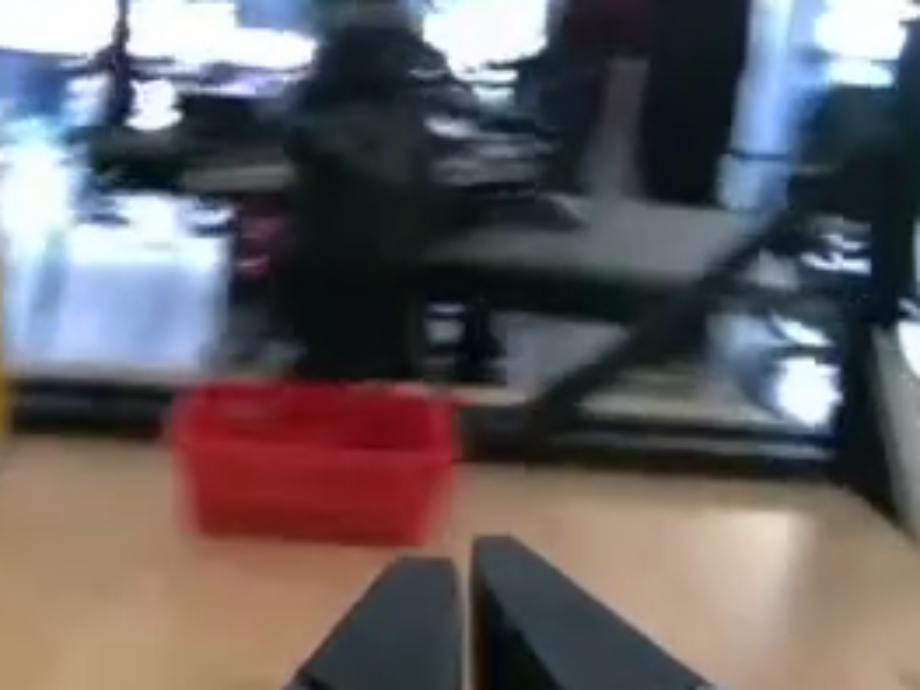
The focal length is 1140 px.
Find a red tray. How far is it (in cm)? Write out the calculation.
Pixel: (320, 464)
Endpoints: (175, 457), (451, 468)
Size in pixels = √((451 - 175)² + (468 - 457)²) = 276 px
Real size ≈ 14.5 cm
Distance = focal length × real size / size in pixels = 1140 × 14.5 / 276 = 59.9 cm
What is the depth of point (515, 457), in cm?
74.1
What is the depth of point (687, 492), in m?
0.709
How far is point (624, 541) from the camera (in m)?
0.630
